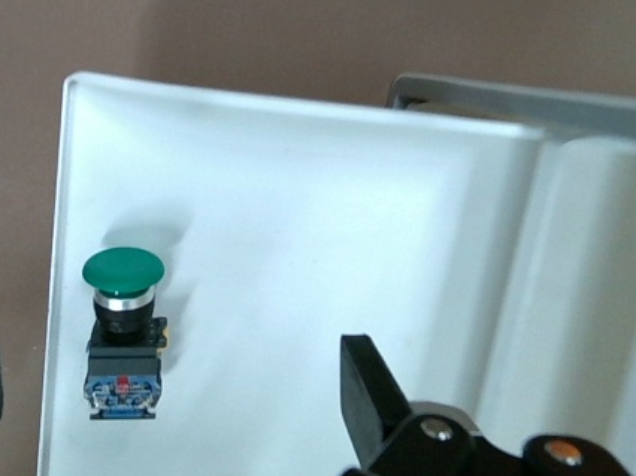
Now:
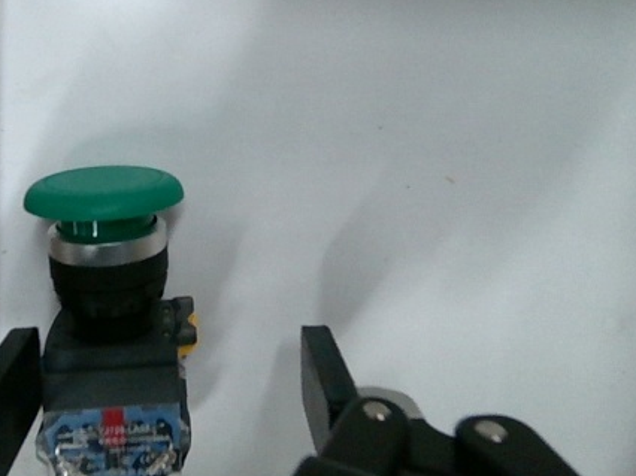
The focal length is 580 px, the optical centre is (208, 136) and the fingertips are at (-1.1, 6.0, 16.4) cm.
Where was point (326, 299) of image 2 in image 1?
[240, 321]
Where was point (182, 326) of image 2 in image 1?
[160, 336]
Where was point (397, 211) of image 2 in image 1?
[286, 274]
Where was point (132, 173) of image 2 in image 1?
[138, 261]
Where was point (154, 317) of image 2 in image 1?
[145, 331]
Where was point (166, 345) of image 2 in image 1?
[150, 347]
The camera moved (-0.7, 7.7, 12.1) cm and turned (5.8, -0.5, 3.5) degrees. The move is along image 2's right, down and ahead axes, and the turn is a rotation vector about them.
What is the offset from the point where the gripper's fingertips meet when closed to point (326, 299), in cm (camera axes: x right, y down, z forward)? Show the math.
Match in image 1: (240, 321)
Lens distortion: small
Without the rotation = (240, 321) rotated by (-5.8, 0.5, -3.5) degrees = (260, 386)
Parallax in y = 386 − 299 = 87 px
Pixels from centre = 386 − 136 = 250 px
Depth = (focal length × move down − pixels from centre × move ahead) ÷ parallax = (580 × 7.7 − 250 × 12.1) ÷ 87 = (4466 − 3025) ÷ 87 = 1441 ÷ 87 = 16.6 cm
Right of the camera = (x − centre x) × depth ÷ focal length = (326 − 208) × 16.6 ÷ 580 = 3.4 cm
Down from the camera = (y − centre y) × depth ÷ focal length = (299 − 136) × 16.6 ÷ 580 = 4.7 cm
Offset = (right, down, depth) − fingertips = (3.4, 4.7, 16.6) − (-1.1, 6.0, 16.4) = (4.5, -1.3, 0.2) cm
Between the fingers? maybe
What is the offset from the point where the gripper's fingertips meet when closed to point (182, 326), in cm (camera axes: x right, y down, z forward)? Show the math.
Match in image 1: (160, 336)
Lens distortion: small
Without the rotation = (160, 336) rotated by (-5.8, 0.5, -3.5) degrees = (178, 407)
Parallax in y = 407 − 326 = 81 px
Pixels from centre = 407 − 136 = 271 px
Depth = (focal length × move down − pixels from centre × move ahead) ÷ parallax = (580 × 7.7 − 271 × 12.1) ÷ 81 = (4466 − 3279.1) ÷ 81 = 1186.9 ÷ 81 = 14.7 cm
Right of the camera = (x − centre x) × depth ÷ focal length = (182 − 208) × 14.7 ÷ 580 = -0.7 cm
Down from the camera = (y − centre y) × depth ÷ focal length = (326 − 136) × 14.7 ÷ 580 = 4.8 cm
Offset = (right, down, depth) − fingertips = (-0.7, 4.8, 14.7) − (-1.1, 6.0, 16.4) = (0.4, -1.2, -1.7) cm
Between the fingers? maybe
